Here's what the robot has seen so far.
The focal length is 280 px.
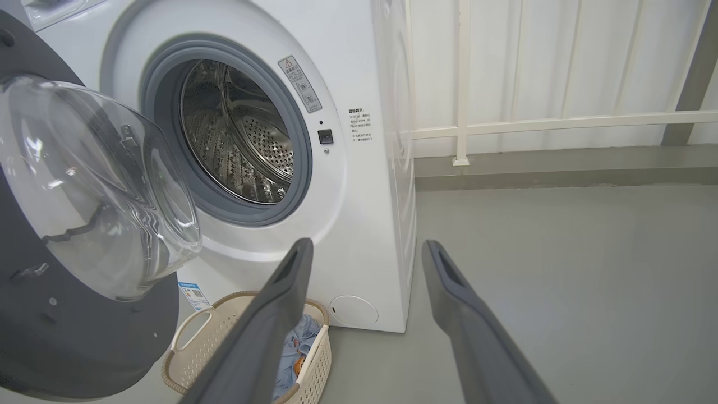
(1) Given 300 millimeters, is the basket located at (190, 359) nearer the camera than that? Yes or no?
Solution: no
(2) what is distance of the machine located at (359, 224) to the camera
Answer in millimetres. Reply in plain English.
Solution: That's 474 millimeters.
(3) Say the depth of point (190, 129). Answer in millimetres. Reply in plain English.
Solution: It's roughly 587 millimeters from the lens.
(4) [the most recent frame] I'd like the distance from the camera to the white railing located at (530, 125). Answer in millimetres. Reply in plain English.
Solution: Estimated at 1078 millimeters.
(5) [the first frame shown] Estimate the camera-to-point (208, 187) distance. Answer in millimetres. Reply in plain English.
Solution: That's 591 millimeters.
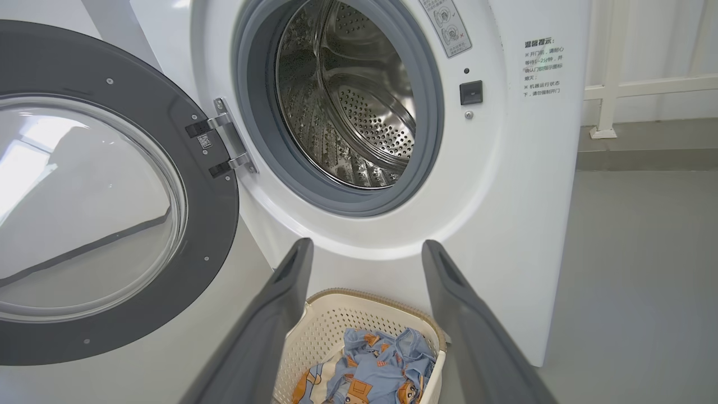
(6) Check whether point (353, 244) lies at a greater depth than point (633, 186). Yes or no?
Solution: no
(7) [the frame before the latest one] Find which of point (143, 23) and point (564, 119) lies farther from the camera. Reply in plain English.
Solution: The more distant is point (564, 119).
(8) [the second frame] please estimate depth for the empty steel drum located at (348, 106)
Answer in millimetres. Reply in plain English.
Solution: Its depth is about 699 millimeters.
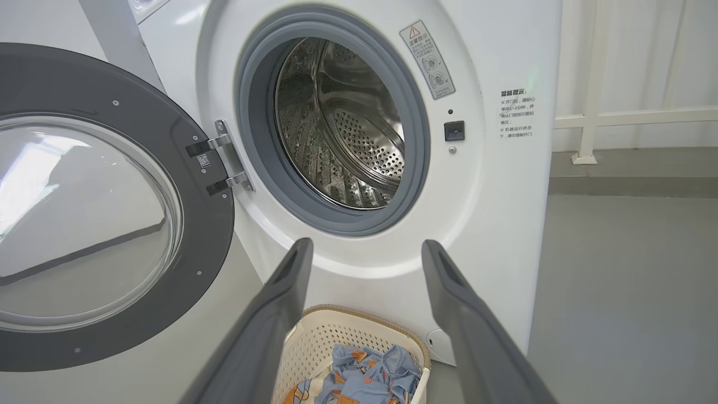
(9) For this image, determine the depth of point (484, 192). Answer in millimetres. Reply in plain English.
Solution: Maybe 317 millimeters.
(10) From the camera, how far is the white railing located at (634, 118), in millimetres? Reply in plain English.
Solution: 831 millimeters, roughly.
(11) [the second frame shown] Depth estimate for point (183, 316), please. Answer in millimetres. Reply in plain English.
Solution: I'd estimate 804 millimeters.
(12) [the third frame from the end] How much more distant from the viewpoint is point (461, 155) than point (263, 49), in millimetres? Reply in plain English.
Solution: Close to 814 millimeters.
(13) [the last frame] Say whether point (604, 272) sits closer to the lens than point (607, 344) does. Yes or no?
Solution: no
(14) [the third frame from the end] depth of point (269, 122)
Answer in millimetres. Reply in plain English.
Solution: I'd estimate 766 millimeters.
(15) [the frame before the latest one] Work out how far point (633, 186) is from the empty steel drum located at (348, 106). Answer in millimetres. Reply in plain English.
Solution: 862 millimeters or so.
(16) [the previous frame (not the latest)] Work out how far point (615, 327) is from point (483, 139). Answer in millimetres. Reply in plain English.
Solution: About 464 millimeters apart.
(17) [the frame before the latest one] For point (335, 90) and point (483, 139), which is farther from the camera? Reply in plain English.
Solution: Probably point (335, 90).
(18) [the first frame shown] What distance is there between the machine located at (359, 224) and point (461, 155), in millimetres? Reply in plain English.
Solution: Straight line: 887 millimeters.
